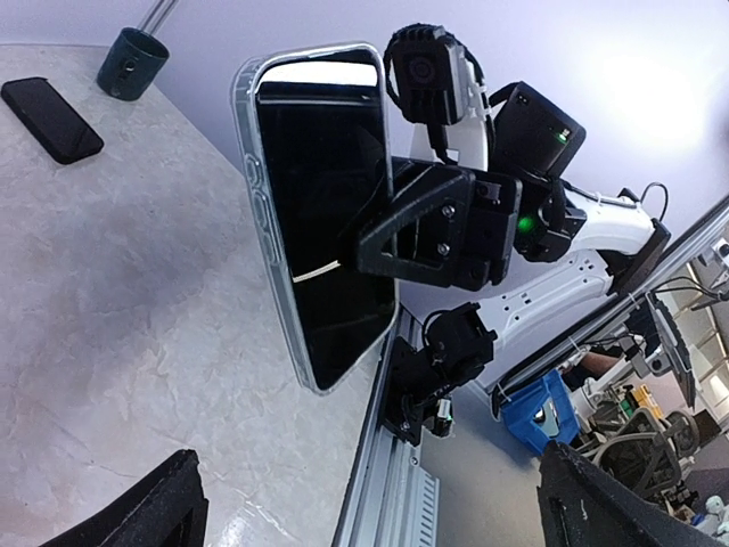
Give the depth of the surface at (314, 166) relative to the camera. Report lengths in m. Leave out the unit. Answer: 0.141
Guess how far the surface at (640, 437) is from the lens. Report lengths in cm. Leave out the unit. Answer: 166.8
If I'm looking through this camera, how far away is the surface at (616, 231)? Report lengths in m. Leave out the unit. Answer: 0.392
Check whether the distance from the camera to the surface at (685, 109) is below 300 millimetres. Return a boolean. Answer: False
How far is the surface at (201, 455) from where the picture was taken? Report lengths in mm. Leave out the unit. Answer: 273
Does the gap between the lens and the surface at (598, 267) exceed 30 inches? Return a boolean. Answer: False
